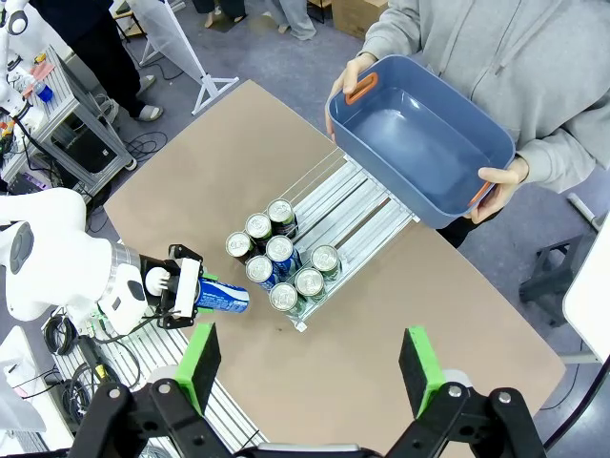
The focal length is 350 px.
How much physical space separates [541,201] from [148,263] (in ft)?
6.568

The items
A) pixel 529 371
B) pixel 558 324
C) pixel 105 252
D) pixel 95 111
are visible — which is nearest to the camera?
pixel 105 252

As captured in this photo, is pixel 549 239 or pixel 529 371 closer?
pixel 529 371

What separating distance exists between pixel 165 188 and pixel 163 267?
505 mm

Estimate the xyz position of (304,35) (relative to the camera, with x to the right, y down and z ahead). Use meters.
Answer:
(0.002, -1.416, 2.124)

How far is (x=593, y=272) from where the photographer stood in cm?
66.3

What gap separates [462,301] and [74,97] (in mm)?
1841

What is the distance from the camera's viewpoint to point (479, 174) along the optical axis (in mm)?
461

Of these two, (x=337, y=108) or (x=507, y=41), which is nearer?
(x=507, y=41)

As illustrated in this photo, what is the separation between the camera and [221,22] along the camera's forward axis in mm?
2378

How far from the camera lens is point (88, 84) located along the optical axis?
7.654 ft

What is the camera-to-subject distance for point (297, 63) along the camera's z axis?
2.096 m

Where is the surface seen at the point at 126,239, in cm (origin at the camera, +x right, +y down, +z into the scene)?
(-49.0, 0.6, 86.0)

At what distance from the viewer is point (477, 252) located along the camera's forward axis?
1.621 meters

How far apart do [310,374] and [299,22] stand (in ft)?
7.194

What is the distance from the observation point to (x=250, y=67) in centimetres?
214.6

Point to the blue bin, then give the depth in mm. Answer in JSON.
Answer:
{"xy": [419, 143], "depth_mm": 614}

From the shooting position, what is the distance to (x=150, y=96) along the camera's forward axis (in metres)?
2.215
